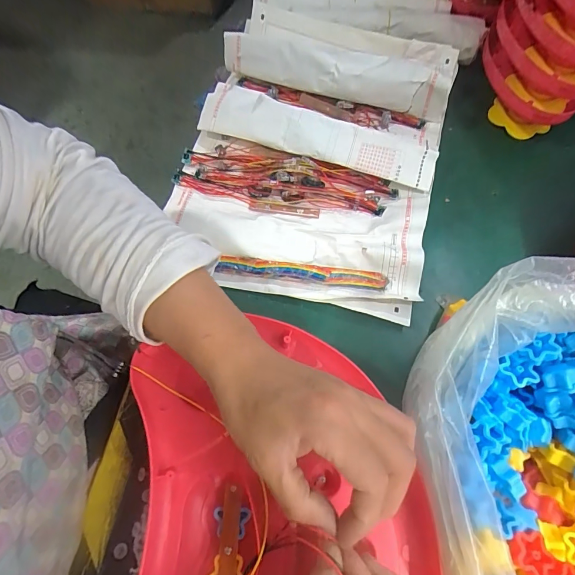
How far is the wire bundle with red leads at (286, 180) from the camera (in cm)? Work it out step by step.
Opposite edges: (181, 159), (384, 209)
Actual span ≈ 24.7 cm
Span in the image = √((384 - 181)² + (209 - 159)²) = 209 px
Focal length ≈ 360 px
Distance from the camera = focal length · actual span / span in the image = 360 · 24.7 / 209 = 42.5 cm
